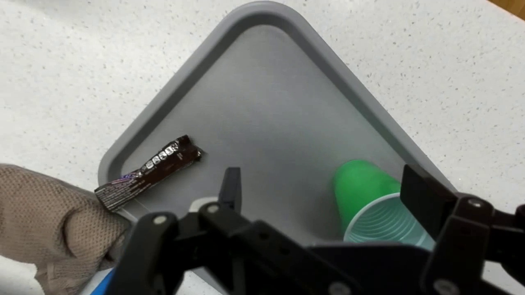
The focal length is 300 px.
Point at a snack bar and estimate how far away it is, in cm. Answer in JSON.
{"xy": [154, 171], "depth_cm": 32.4}
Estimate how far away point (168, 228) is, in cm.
10.1
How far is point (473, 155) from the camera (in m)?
0.348
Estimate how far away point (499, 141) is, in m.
0.342
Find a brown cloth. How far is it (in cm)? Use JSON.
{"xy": [53, 217], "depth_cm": 31.7}
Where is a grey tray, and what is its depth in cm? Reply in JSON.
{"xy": [263, 106], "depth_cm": 33.1}
